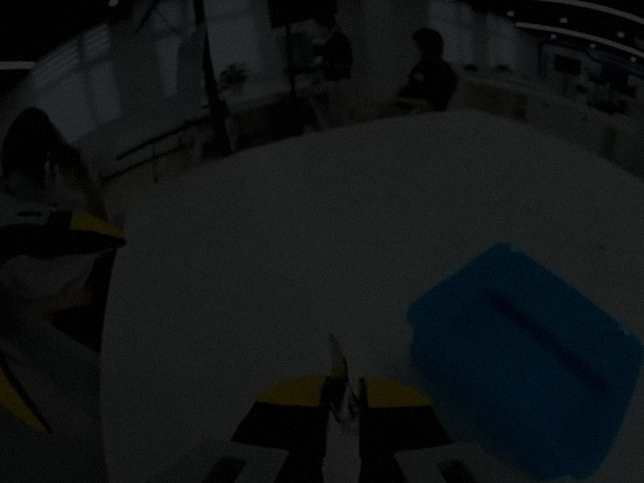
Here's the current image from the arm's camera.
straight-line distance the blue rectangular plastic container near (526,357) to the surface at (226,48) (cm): 407.0
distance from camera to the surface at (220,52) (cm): 294.5
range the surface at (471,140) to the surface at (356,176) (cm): 36.4
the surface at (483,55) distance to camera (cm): 370.3
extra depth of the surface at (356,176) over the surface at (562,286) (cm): 31.2
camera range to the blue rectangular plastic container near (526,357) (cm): 17.6
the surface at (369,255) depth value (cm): 31.2
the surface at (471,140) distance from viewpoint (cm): 60.4
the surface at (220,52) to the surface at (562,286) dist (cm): 404.0
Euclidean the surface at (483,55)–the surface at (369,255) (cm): 556.9
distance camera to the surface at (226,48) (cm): 294.1
